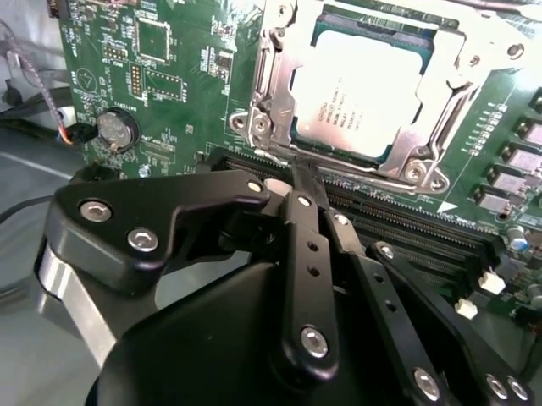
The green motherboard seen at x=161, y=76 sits 6 inches from the camera.
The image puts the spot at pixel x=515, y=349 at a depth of 6 inches.
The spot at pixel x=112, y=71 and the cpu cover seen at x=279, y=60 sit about 3 inches from each other.
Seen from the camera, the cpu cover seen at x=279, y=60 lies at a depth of 5 inches.
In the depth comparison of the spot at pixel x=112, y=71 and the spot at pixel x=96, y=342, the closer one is the spot at pixel x=96, y=342.
